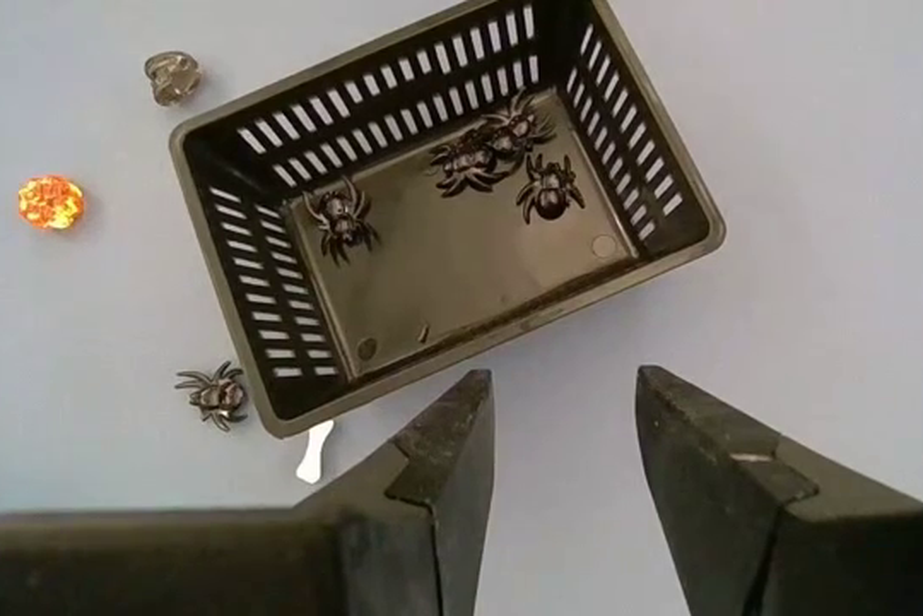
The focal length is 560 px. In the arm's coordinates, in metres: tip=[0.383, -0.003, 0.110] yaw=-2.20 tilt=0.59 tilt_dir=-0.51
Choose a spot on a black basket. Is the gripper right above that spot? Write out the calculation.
Black basket: pixel (380, 103)
Spot straight below the gripper: (557, 420)
Gap right in the picture ≈ -0.065 m
Gap up in the picture ≈ 0.116 m
Picture right, in the arm's axes = (cos(yaw), sin(yaw)) = (cos(-2.20), sin(-2.20)) = (-0.589, -0.808)
Picture up, in the arm's axes = (-sin(yaw), cos(yaw)) = (0.808, -0.589)
Move = gap right × picture right + gap up × picture up = -0.065 × (-0.589, -0.808) + 0.116 × (0.808, -0.589) = (0.132, -0.016) m
Target = tip + move = (0.383, -0.003) + (0.132, -0.016) = (0.515, -0.019) m
Length of the move = √(0.132² + (-0.016)²) = 0.133 m
Lined up (within 0.02 m)? 0.133 ≥ 0.02, so no
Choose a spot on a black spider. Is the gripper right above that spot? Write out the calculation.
Black spider: pixel (342, 207)
Spot straight below the gripper: (557, 420)
Gap right in the picture ≈ -0.088 m
Gap up in the picture ≈ 0.087 m
Picture right, in the arm's axes = (cos(yaw), sin(yaw)) = (cos(-2.20), sin(-2.20)) = (-0.589, -0.808)
Picture up, in the arm's axes = (-sin(yaw), cos(yaw)) = (0.808, -0.589)
Move = gap right × picture right + gap up × picture up = -0.088 × (-0.589, -0.808) + 0.087 × (0.808, -0.589) = (0.122, 0.020) m
Target = tip + move = (0.383, -0.003) + (0.122, 0.020) = (0.505, 0.017) m
Length of the move = √(0.122² + 0.020²) = 0.124 m
Lined up (within 0.02 m)? 0.124 ≥ 0.02, so no
